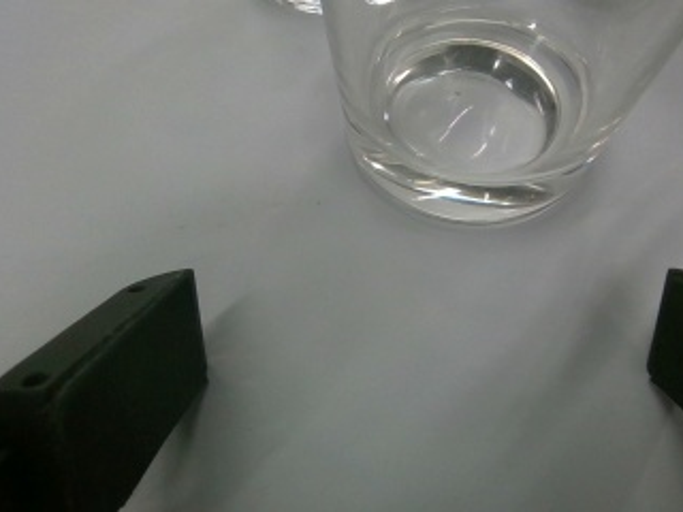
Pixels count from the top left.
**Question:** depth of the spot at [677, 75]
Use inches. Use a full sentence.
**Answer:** The spot at [677, 75] has a depth from the camera of 5.0 inches.

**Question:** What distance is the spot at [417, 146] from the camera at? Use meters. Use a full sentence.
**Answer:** The depth of the spot at [417, 146] is 0.121 meters.

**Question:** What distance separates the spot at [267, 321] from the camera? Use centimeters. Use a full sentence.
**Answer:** The camera sees the spot at [267, 321] at a depth of 10.5 centimeters.

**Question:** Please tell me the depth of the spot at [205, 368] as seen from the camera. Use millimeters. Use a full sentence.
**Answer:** The estimated depth of the spot at [205, 368] from the camera is 98 millimeters.

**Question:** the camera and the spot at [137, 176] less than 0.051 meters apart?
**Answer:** No.

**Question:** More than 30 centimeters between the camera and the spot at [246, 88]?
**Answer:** No.

